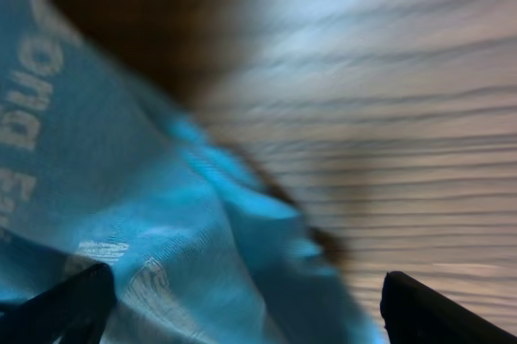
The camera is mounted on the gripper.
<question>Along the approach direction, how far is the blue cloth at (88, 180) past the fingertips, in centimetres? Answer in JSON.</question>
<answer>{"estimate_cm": 0.8}</answer>
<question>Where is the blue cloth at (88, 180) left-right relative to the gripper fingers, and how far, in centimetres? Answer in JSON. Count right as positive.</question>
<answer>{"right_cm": -4.6}</answer>
